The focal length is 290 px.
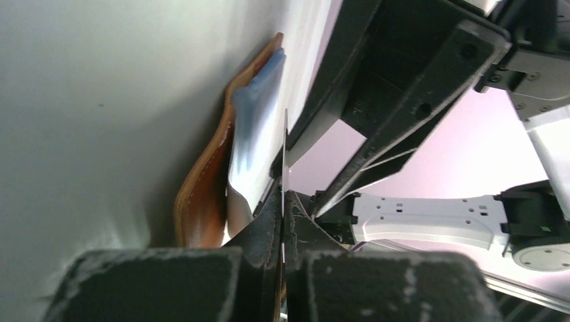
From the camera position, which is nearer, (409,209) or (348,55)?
(348,55)

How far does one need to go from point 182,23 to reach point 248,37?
0.220ft

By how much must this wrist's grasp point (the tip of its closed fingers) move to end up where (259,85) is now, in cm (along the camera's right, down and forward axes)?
(-1.3, -5.9, 0.6)

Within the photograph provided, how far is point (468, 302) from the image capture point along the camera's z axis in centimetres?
2.9

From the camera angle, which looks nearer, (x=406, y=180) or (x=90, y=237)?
(x=90, y=237)

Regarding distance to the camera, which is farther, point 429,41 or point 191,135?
point 429,41

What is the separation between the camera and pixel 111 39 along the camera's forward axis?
0.203 ft

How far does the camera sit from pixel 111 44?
0.062 metres

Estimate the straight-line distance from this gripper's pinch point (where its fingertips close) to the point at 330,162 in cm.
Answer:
64.4

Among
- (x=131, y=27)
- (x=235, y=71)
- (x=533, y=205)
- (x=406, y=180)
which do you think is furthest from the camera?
(x=406, y=180)

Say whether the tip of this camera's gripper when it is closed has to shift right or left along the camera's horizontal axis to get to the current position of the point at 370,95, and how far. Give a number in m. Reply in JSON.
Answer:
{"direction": "right", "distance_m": 0.057}

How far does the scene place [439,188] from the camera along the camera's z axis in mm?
745

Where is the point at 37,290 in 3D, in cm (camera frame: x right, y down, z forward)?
(-5.5, 2.8, 6.3)

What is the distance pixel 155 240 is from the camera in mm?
114

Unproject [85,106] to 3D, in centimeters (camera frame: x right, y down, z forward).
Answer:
(-4.2, -1.2, 6.0)

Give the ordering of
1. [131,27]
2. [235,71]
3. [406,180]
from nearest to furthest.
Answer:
1. [131,27]
2. [235,71]
3. [406,180]

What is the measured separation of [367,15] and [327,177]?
0.669 meters

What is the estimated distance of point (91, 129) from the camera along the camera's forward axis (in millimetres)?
64

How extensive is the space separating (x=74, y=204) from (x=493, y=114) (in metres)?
0.776

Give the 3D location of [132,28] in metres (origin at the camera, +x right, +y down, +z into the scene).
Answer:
(-0.036, -0.031, 0.067)

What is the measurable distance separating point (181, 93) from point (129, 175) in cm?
3.3

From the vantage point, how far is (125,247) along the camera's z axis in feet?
0.305

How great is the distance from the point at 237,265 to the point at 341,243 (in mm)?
442

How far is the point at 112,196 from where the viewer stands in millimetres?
79

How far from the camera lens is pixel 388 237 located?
0.422m

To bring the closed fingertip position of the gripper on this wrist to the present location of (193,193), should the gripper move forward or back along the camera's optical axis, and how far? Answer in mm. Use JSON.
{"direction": "back", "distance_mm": 43}

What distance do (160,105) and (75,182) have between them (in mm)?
34
